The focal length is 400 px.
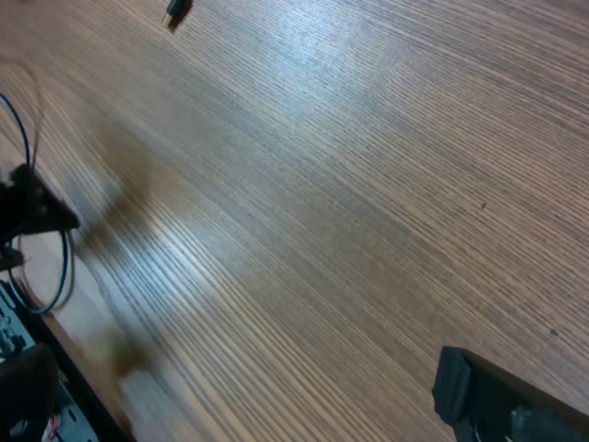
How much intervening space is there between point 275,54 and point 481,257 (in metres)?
0.212

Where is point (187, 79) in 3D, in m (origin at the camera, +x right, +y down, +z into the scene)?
(-0.098, -0.129, 0.353)

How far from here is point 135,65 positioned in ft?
1.242

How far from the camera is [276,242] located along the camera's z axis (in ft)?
1.058

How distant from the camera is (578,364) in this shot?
9.74 inches

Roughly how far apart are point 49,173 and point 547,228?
47.9 centimetres

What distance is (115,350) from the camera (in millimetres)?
403

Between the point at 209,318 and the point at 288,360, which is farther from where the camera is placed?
the point at 209,318

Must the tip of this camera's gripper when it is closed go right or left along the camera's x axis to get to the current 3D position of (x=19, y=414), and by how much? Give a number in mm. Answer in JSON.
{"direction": "left", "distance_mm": 46}

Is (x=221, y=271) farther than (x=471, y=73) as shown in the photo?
Yes

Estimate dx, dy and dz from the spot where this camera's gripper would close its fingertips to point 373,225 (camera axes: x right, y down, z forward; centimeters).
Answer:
(6.5, -3.1, 19.7)

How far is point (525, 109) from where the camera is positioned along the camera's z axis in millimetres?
252

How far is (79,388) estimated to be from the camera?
1.362 ft

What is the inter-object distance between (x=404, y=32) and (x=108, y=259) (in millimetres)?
343

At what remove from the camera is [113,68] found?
0.390m

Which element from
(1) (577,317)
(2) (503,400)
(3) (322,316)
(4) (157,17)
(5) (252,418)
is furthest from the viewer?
(4) (157,17)

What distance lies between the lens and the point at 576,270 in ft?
0.807

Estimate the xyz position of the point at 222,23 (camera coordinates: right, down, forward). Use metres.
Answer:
(-0.062, -0.169, 0.336)

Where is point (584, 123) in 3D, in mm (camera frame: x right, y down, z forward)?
(163, -55, 242)

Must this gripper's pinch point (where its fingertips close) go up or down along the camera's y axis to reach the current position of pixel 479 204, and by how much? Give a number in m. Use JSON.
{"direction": "up", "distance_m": 0.045}

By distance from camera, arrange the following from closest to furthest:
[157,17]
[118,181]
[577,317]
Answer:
[577,317], [157,17], [118,181]

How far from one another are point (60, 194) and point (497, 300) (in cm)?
43.8

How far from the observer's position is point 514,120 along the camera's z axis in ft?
0.836

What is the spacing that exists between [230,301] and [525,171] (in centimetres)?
23.7

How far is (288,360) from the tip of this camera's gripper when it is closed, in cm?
24.1

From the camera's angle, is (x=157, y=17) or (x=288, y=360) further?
(x=157, y=17)

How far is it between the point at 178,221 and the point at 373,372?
20.9 cm
